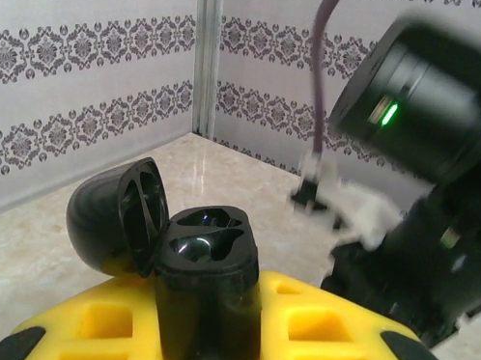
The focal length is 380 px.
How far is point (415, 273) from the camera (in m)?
0.20
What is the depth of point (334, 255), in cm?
22.1
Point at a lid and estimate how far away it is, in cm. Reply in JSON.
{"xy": [116, 212], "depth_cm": 6.7}
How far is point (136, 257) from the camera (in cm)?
7.0
